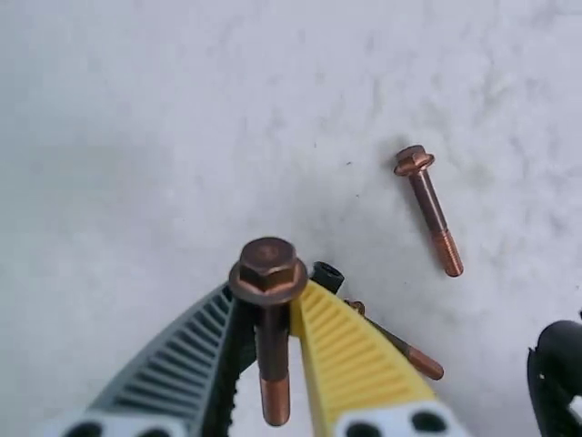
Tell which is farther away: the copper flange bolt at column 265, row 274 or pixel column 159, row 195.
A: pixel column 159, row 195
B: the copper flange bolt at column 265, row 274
A

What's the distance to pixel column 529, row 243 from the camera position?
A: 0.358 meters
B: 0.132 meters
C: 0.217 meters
C

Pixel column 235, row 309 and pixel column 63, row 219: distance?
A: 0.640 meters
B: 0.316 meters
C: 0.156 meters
C

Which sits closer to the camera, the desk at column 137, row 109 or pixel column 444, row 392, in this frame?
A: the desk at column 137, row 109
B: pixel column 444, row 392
A

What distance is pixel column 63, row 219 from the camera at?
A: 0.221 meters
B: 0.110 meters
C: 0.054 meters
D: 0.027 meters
A

